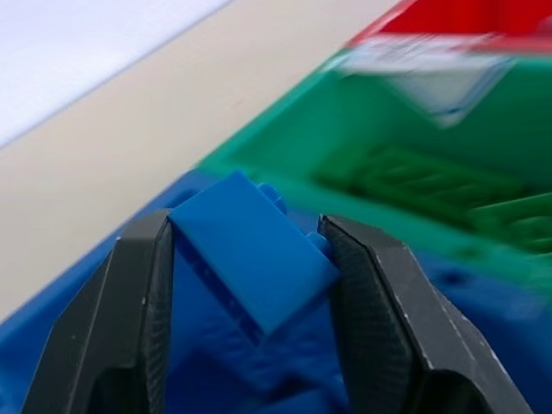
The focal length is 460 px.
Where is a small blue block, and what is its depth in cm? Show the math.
Position in the image: (254, 252)
Edge pixels: (209, 283), (290, 221)
Size in pixels = √((290 - 209)² + (283 - 221)²) = 102 px
True size ≈ 2.0 cm
Depth = focal length × true size / size in pixels = 460 × 2.0 / 102 = 9.0 cm
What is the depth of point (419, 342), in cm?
6.0
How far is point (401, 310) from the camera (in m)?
0.064
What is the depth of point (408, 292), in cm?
6.7
